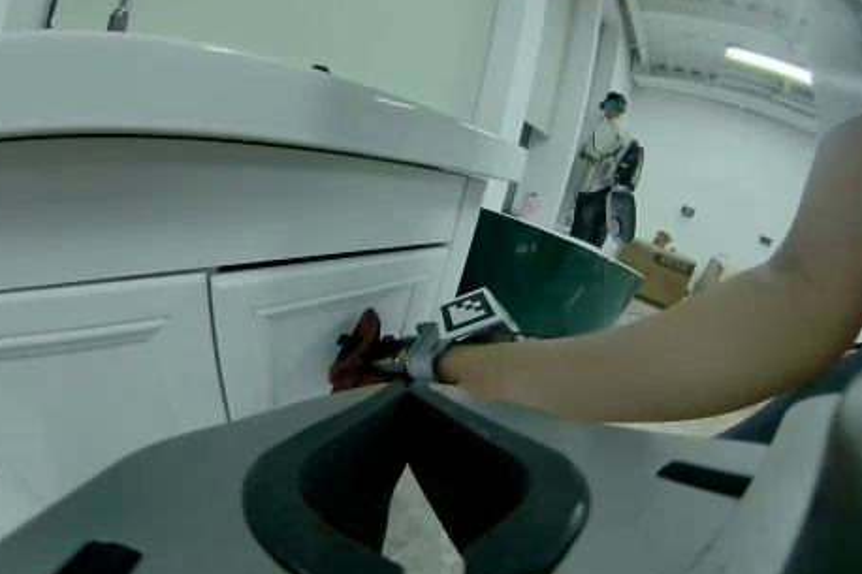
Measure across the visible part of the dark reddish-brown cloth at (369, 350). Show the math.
Real size ≈ 6.3 cm
Edges: (341, 350), (396, 350)
Apparent size = 396 - 341 = 55 px
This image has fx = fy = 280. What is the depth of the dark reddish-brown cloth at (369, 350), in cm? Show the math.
Depth = focal length * real size / apparent size = 280 * 6.3 / 55 = 32.1 cm
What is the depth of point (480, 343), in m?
0.26
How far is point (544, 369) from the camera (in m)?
0.20
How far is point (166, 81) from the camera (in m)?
0.10
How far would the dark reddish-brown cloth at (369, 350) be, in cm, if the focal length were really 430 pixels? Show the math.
Depth = focal length * real size / apparent size = 430 * 6.3 / 55 = 49.3 cm
